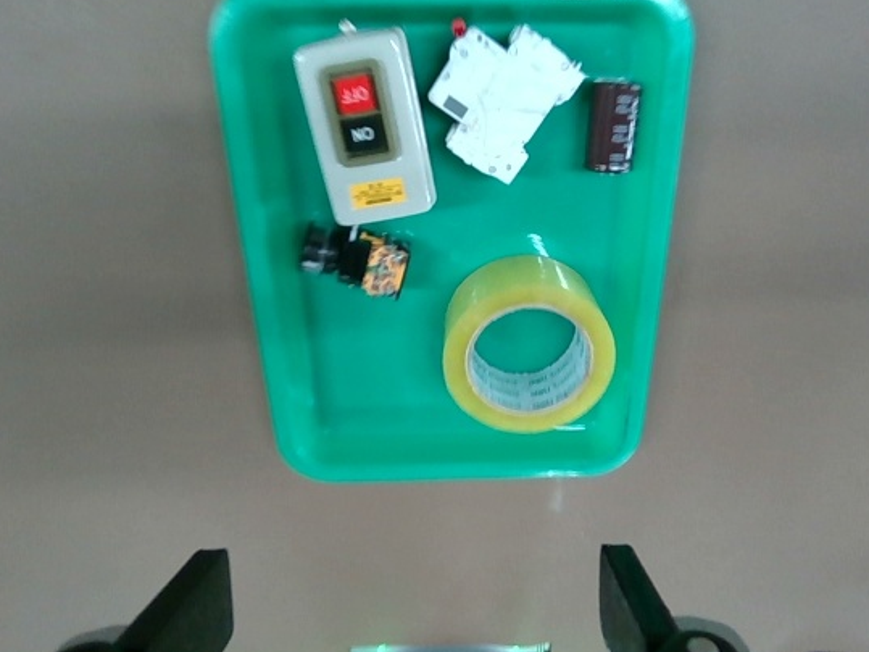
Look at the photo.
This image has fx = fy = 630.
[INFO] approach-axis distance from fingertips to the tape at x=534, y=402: 0.263 m
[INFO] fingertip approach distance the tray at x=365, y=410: 0.305 m
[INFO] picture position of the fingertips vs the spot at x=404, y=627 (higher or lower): Higher
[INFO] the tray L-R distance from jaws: 0.060 m to the left
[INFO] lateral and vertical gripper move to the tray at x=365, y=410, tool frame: 0.060 m to the left, 0.032 m down
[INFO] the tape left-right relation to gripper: Right
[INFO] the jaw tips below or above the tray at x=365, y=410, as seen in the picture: Below
